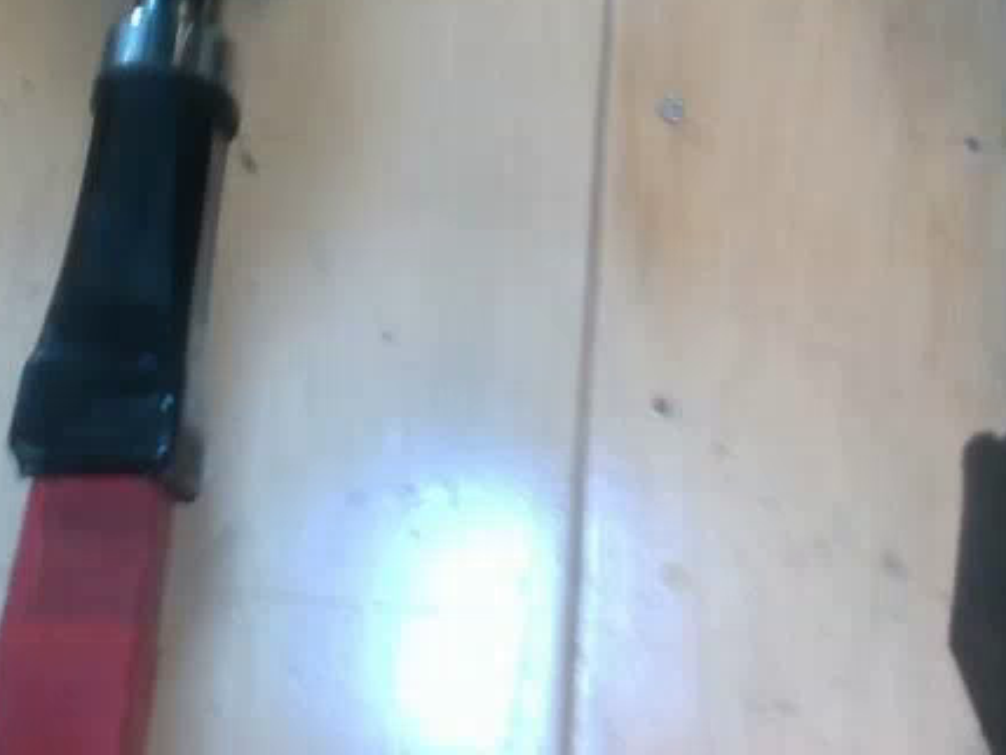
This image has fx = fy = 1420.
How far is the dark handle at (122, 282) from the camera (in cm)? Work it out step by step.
True size: about 7.3 cm
Edges: (88, 473), (160, 71)
Apparent size = sqrt((160 - 88)^2 + (473 - 71)^2) = 408 px
Depth = focal length * true size / apparent size = 1420 * 7.3 / 408 = 25.4 cm
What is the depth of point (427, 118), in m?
0.337
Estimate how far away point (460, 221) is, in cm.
32.8
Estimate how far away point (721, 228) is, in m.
0.326
